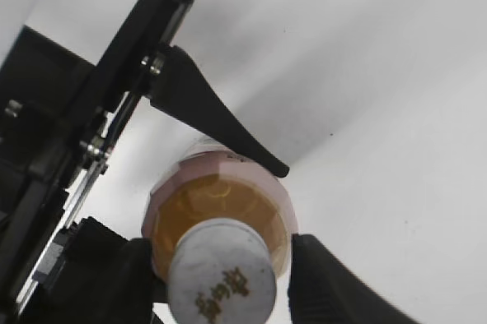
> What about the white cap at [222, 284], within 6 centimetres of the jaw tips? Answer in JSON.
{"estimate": true}
